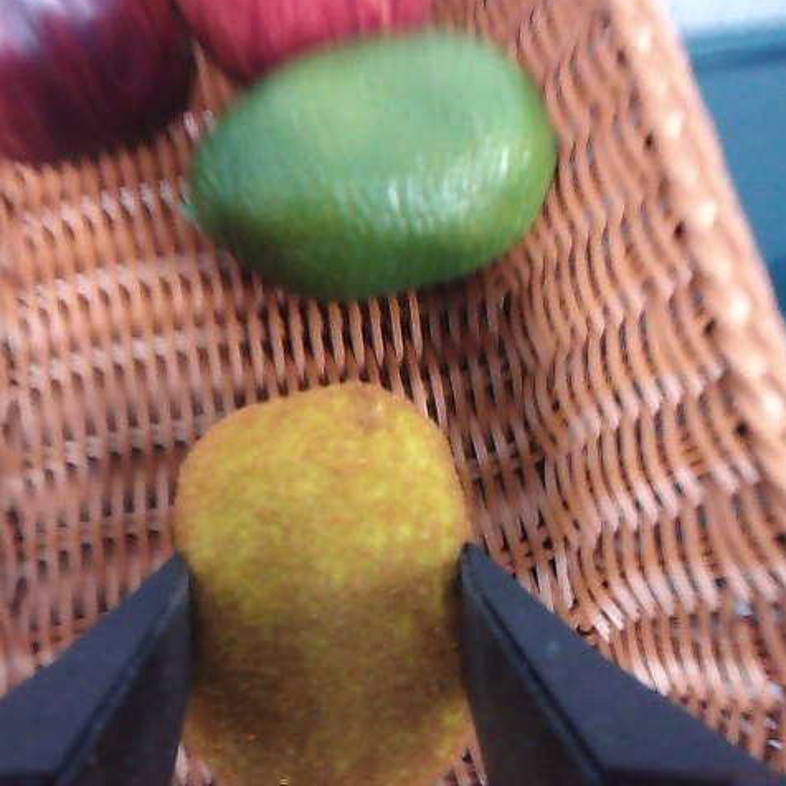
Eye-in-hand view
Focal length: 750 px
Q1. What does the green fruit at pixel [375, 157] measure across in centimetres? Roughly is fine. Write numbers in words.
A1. Six centimetres

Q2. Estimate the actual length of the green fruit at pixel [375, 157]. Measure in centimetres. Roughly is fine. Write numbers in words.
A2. Eight centimetres

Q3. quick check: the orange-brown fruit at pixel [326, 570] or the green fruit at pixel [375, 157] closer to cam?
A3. The orange-brown fruit

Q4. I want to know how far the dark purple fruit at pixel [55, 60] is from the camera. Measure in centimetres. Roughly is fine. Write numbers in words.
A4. Sixteen centimetres

